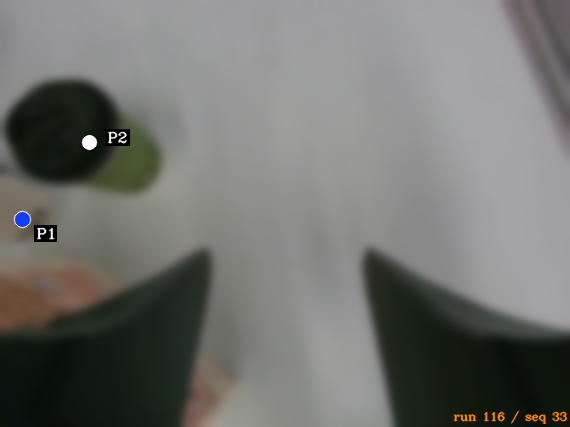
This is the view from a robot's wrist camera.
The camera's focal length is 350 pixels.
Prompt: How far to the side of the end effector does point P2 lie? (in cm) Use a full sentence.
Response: The left/right displacement of point P2 relative to the tool tip is 14.9 cm left.

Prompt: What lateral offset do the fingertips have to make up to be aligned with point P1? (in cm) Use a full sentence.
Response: The lateral shift required before the jaws line up with point P1 is 26.8 cm left.

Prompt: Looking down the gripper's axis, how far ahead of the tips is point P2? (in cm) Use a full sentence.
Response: In the gripper's forward direction, the gap from the tips to point P2 measures 12.6 cm.

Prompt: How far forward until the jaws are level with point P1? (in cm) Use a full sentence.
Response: Only counting the approach direction, point P1 is forward of the fingertip plane by 13.4 cm.

